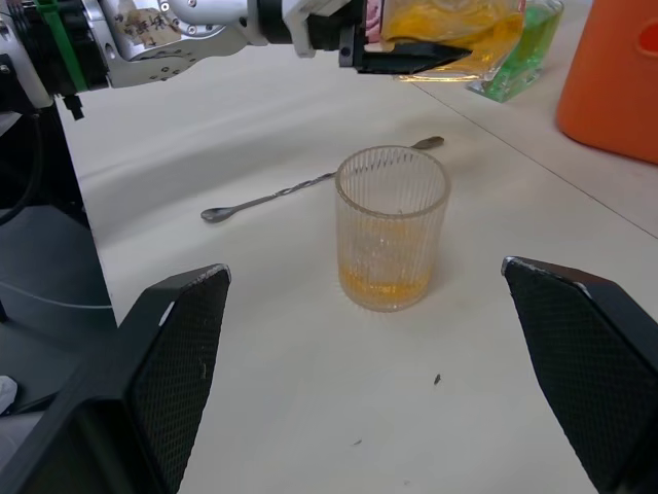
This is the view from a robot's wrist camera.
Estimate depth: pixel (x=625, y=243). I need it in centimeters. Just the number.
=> 31.7
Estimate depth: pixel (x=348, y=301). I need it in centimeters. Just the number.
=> 28.8
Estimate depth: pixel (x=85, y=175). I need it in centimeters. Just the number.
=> 38.5
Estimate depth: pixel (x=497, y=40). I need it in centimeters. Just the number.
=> 27.8
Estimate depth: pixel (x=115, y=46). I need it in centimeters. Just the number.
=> 27.4
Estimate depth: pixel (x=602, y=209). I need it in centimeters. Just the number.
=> 34.4
